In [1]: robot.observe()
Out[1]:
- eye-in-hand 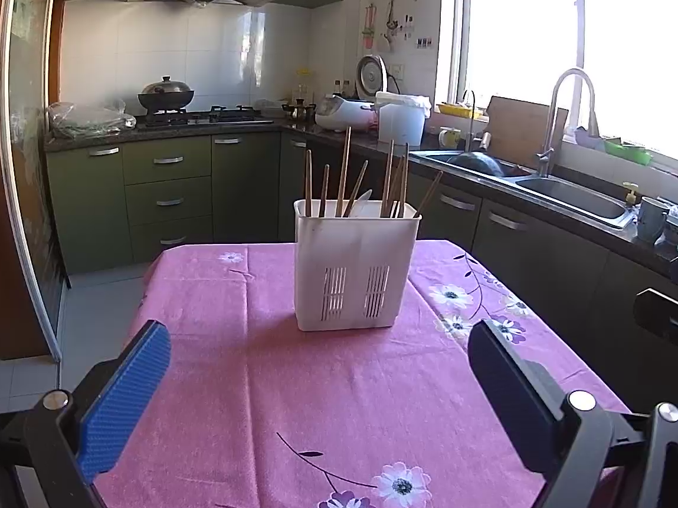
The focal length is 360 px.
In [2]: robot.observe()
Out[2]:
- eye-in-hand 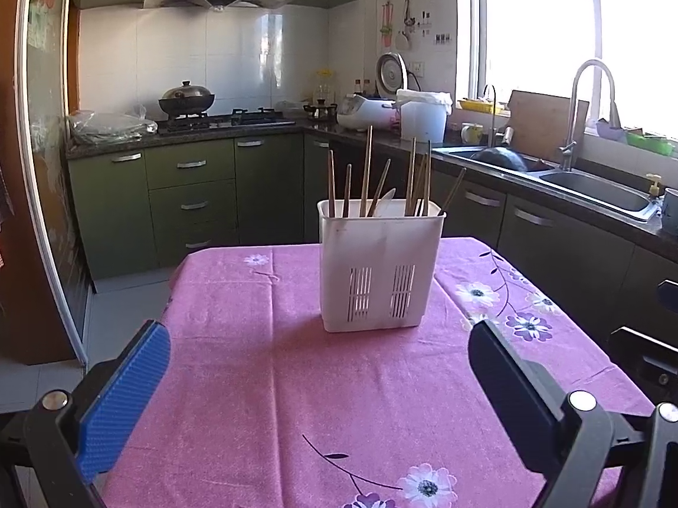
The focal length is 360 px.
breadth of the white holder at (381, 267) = 0.137m
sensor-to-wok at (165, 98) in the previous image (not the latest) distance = 1.717m
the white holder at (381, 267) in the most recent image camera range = 0.412m
